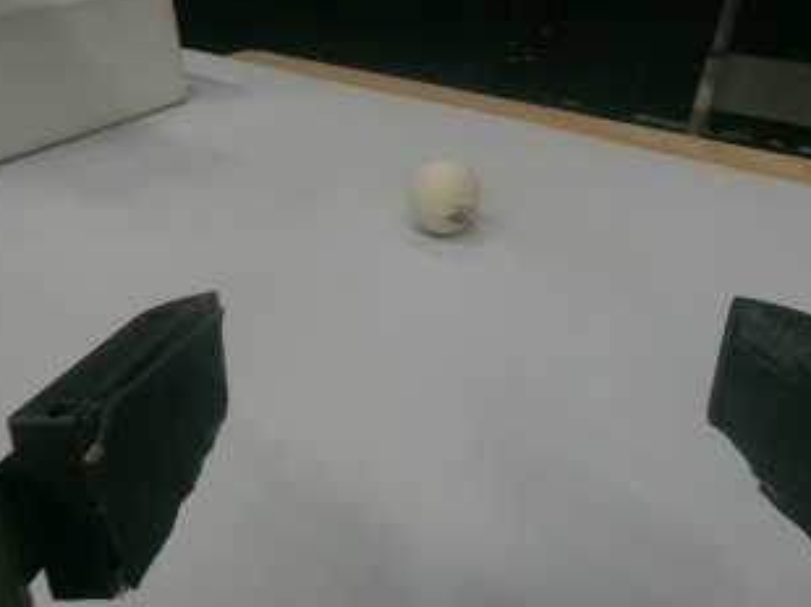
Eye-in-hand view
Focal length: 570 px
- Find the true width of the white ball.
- 4 cm
